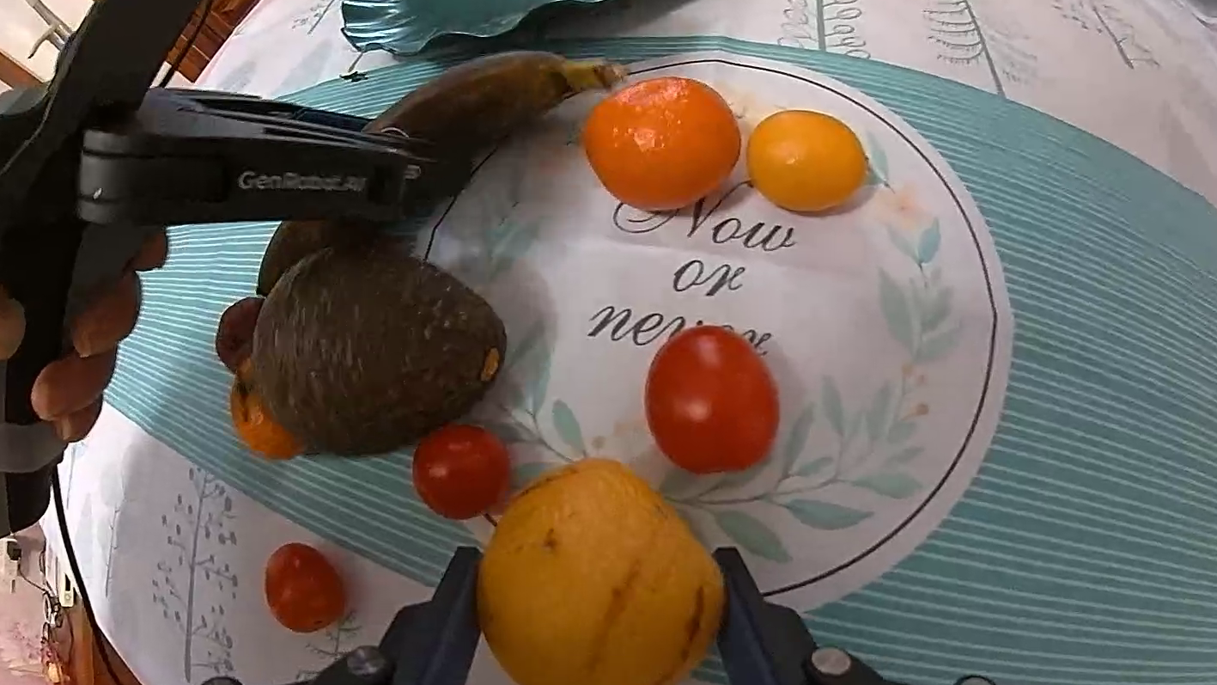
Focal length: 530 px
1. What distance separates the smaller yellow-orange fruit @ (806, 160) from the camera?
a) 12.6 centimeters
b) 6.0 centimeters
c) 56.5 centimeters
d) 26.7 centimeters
a
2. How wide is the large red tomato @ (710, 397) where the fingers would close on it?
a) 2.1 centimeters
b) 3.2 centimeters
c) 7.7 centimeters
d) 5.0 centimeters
b
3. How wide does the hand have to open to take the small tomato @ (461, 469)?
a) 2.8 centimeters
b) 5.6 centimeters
a
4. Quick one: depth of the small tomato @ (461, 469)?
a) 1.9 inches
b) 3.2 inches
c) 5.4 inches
c
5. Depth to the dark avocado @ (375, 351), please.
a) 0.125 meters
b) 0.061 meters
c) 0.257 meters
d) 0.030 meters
a
